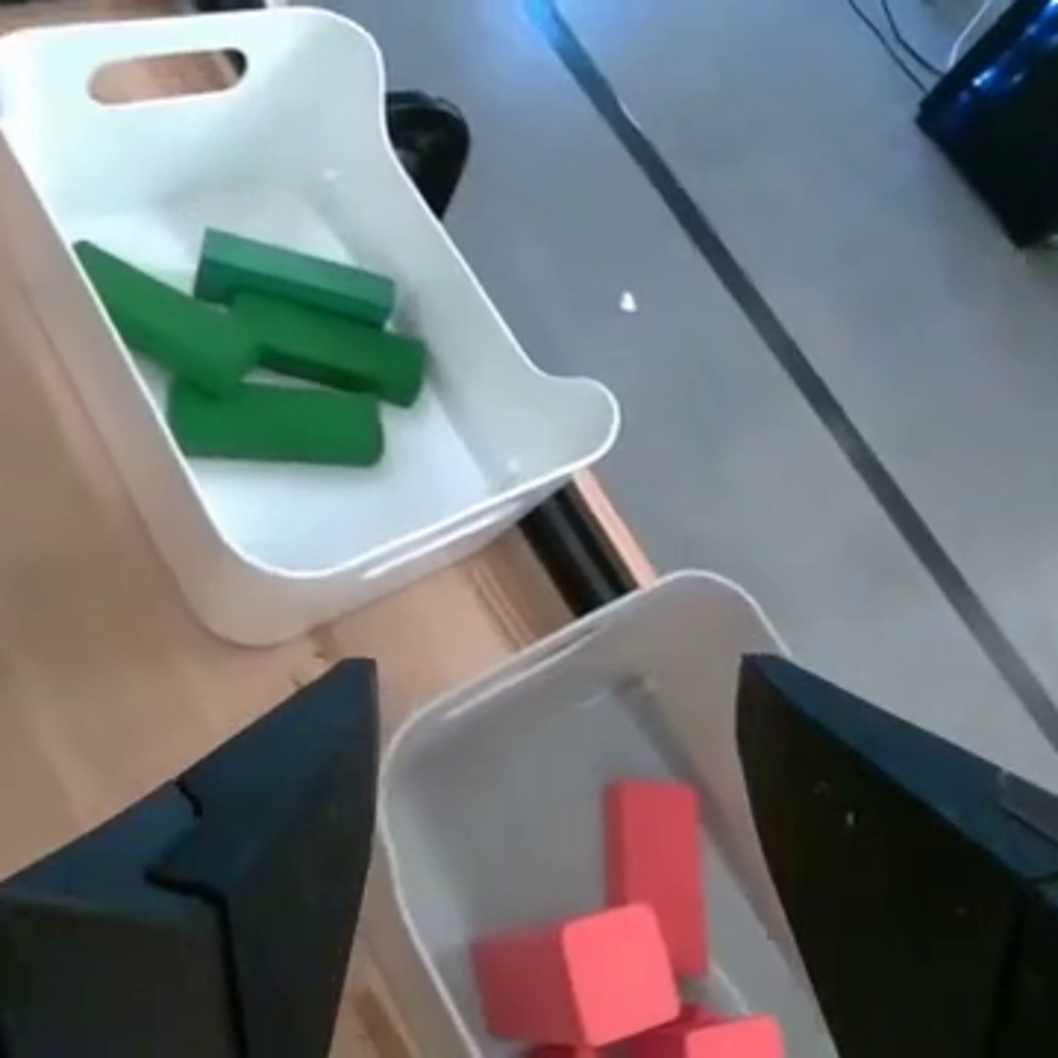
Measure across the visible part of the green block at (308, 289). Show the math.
Physical size ≈ 7.0 cm
Edge pixels: (201, 262), (392, 310)
Apparent size = sqrt((392 - 201)^2 + (310 - 262)^2) = 197 px
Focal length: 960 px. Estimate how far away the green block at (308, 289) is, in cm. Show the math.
Distance from the camera = focal length * physical size / apparent size = 960 * 7.0 / 197 = 34.1 cm
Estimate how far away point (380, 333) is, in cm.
36.4
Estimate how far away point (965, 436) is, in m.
1.906
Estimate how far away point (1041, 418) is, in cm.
204.3
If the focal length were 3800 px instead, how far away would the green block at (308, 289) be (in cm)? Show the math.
Distance from the camera = focal length * physical size / apparent size = 3800 * 7.0 / 197 = 135.0 cm
